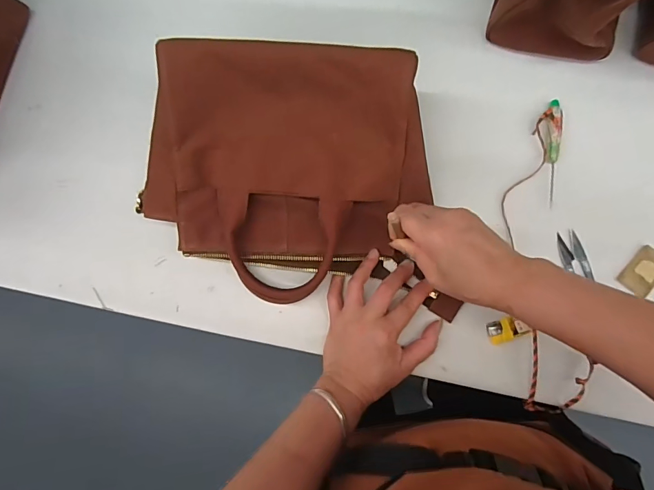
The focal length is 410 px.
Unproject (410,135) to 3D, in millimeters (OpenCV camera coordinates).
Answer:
(77, -102, 374)

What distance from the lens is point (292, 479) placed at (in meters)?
0.32

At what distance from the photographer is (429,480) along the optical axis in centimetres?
27.6

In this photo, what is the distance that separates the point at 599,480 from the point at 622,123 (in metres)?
0.34

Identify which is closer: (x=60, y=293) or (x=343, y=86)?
(x=343, y=86)

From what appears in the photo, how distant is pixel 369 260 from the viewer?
0.44 meters

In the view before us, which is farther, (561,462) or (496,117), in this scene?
(496,117)

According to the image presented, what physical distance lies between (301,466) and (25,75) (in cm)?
57.3

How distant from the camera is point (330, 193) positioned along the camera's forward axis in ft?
1.29

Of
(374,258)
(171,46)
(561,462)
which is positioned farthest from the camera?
(374,258)

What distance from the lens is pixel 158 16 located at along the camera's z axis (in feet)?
1.65

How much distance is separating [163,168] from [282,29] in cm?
23.7

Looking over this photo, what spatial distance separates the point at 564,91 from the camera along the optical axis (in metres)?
0.43

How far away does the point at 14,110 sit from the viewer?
1.712ft

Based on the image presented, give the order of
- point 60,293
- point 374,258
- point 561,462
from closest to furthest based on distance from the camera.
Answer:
point 561,462
point 374,258
point 60,293

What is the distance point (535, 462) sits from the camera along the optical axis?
0.32 m

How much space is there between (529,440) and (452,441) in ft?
0.21

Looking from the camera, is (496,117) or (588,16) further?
(496,117)

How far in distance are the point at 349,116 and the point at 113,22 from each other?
0.36 metres

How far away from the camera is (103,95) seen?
1.697 feet

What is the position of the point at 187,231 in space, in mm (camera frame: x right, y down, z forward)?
(-146, -15, 428)

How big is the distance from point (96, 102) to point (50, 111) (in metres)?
0.06

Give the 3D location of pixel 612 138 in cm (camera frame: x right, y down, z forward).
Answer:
(30.4, -11.3, 42.7)
